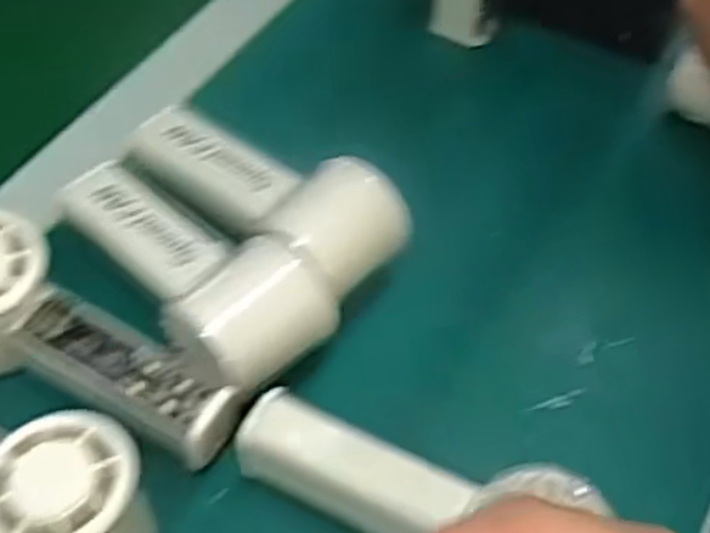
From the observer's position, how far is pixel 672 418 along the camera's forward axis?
0.428 m

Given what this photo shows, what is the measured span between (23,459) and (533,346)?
240 millimetres

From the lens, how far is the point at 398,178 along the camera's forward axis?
1.737ft

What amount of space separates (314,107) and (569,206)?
16.1 cm

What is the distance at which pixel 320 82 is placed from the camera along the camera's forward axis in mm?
567

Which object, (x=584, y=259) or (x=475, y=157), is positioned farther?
(x=475, y=157)

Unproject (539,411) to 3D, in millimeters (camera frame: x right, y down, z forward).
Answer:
(86, 68, 435)

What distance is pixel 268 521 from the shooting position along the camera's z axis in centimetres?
39.6

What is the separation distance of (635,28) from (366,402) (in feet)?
0.983

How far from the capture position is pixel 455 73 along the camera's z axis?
58.4cm

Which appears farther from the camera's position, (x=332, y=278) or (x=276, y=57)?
(x=276, y=57)

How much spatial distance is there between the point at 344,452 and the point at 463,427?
0.082 m

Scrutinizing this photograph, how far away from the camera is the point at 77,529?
1.094 feet

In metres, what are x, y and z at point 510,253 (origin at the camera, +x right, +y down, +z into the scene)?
(0.082, -0.007, 0.492)

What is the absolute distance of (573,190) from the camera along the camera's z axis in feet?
1.700

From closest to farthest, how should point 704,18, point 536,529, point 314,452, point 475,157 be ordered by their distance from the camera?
point 536,529
point 314,452
point 704,18
point 475,157

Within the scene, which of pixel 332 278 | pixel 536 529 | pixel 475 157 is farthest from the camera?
pixel 475 157

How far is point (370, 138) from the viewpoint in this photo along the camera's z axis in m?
0.549

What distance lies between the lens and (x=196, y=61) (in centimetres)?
56.4

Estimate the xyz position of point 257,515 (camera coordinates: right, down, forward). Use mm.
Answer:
(-42, 106, 398)

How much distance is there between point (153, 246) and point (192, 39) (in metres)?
0.189

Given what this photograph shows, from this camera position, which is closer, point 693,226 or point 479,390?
point 479,390

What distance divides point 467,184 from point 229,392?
203 mm
